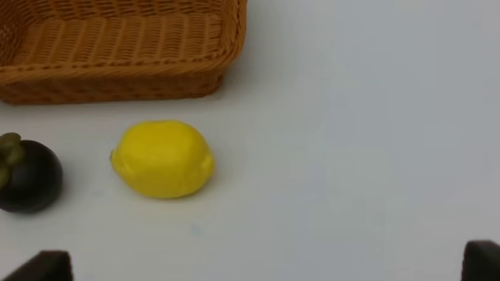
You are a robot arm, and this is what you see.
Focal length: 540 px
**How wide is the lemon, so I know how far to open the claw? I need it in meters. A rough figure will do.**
Roughly 0.09 meters.

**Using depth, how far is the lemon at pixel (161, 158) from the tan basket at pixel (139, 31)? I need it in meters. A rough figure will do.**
Roughly 0.25 meters.

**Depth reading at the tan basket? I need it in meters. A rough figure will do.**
Roughly 0.63 meters.

